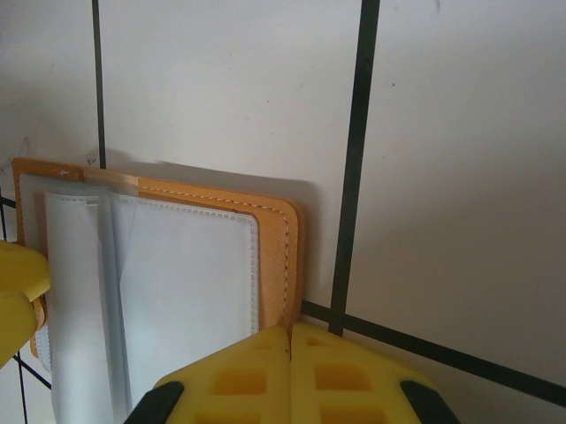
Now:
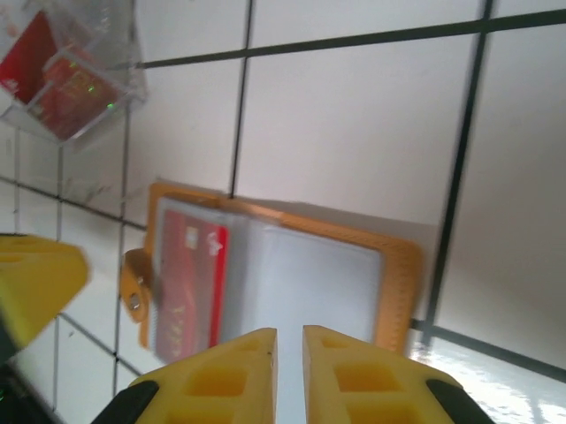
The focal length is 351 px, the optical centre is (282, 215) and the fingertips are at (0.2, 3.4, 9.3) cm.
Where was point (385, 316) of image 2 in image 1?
[269, 301]
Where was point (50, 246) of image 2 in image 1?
out of view
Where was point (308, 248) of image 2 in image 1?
[172, 221]
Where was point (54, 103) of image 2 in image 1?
out of view
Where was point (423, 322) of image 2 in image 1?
[327, 310]
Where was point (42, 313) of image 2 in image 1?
out of view
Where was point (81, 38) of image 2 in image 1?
out of view
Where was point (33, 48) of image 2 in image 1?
out of view
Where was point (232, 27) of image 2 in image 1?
out of view
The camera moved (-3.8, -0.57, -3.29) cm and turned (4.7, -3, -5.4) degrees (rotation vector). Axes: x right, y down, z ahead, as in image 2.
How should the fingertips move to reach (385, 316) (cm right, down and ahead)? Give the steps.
In image 1: (269, 301)
Lens distortion: small
With the camera's turn undone = (269, 301) rotated by (-4.7, 3, 5.4) degrees = (278, 331)
Shift in x = 278 - 385 = -107 px
Pixels from centre = 278 - 282 = -4 px
Depth = (focal length · move right - pixels from centre · move ahead) / shift = (351 · (-3.8) - (-4) · (-3.29)) / (-107) = (-1333.8 - 13.16) / (-107) = -1346.96 / (-107) = 12.6 cm
Right of the camera = (x - centre x) · depth / focal length = (385 - 282) · 12.6 / 351 = 3.7 cm
Down from the camera = (y - centre y) · depth / focal length = (316 - 215) · 12.6 / 351 = 3.6 cm
Offset = (right, down, depth) - fingertips = (3.7, 3.6, 12.6) - (0.2, 3.4, 9.3) = (3.5, 0.2, 3.3) cm
Would closing now pinch that exact spot? no
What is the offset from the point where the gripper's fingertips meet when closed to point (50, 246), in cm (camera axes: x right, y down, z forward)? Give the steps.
In image 1: out of view, so can't triangulate
Estimated depth ≈ 16.7 cm
Right of the camera ≈ -11.2 cm
Down from the camera ≈ 1.5 cm
Offset = (right, down, depth) - fingertips = (-11.2, 1.5, 16.7) - (0.2, 3.4, 9.3) = (-11.4, -1.9, 7.4) cm
Would closing now pinch that exact spot? no
